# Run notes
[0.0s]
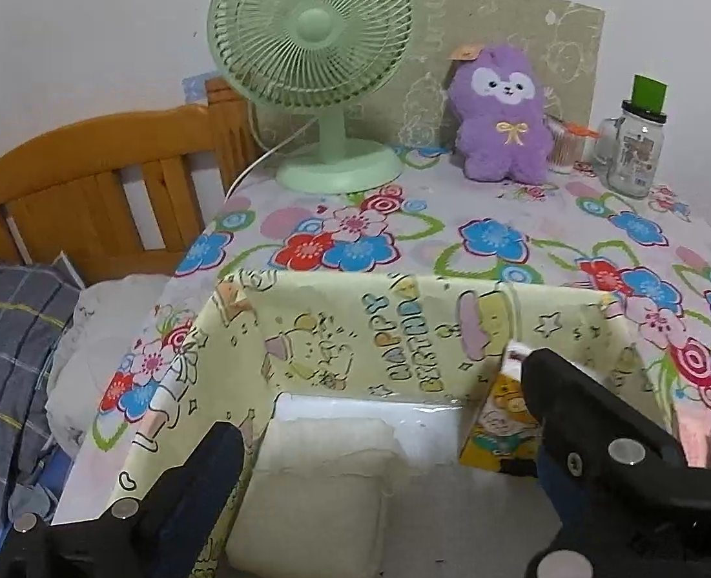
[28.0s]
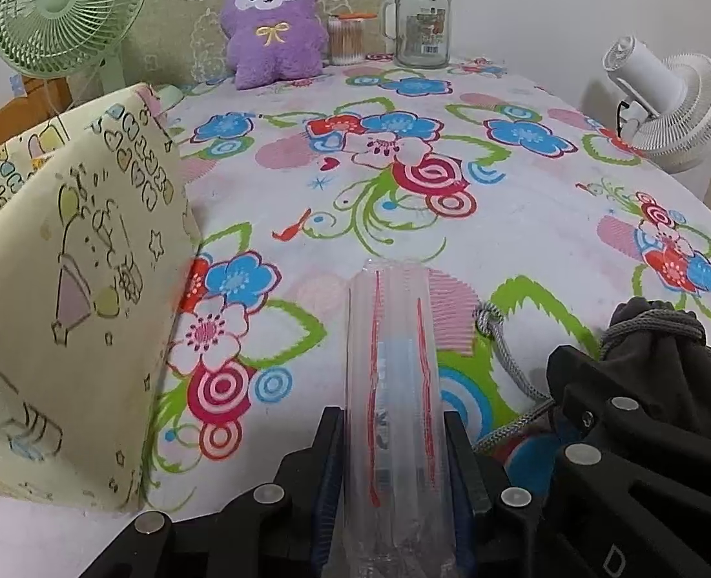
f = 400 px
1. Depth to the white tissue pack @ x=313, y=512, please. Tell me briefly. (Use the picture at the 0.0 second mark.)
6.2 inches.
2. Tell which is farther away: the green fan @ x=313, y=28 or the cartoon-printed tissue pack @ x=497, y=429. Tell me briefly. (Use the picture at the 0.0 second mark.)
The green fan is more distant.
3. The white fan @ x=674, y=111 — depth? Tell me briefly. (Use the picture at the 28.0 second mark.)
It's roughly 19.7 inches from the lens.
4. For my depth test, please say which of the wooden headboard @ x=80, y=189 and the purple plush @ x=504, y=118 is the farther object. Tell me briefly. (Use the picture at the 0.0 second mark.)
The wooden headboard lies farther out.
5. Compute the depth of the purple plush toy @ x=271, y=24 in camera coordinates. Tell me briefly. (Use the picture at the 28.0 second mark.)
Around 17.0 inches.
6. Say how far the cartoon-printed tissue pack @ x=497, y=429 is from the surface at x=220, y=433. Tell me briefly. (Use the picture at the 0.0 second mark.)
Looks like 4.9 inches.
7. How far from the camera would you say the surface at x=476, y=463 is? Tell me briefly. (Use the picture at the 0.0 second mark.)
Roughly 7.4 inches from the viewpoint.
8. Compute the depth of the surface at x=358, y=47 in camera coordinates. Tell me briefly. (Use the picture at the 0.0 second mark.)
13.8 inches or so.
